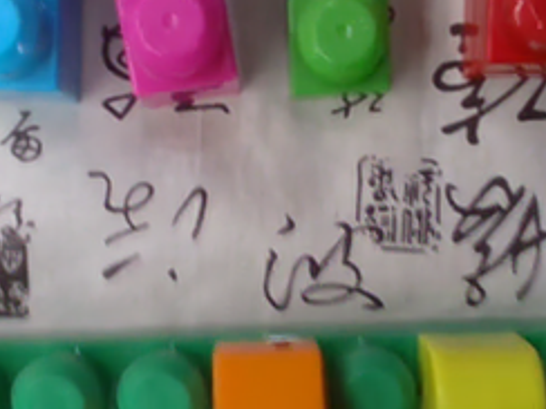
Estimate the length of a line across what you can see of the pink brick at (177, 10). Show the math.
Actual size ≈ 2.9 cm
Edge pixels: (121, 20), (224, 3)
Size in pixels = √((224 - 121)² + (20 - 3)²) = 104 px
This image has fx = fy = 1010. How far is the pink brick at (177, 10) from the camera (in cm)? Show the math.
Depth = focal length × actual size / size in pixels = 1010 × 2.9 / 104 = 28.2 cm
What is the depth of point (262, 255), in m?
0.333
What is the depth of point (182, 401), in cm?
30.0
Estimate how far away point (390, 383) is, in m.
0.301
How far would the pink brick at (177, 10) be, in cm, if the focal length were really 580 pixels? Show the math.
Depth = focal length × actual size / size in pixels = 580 × 2.9 / 104 = 16.2 cm
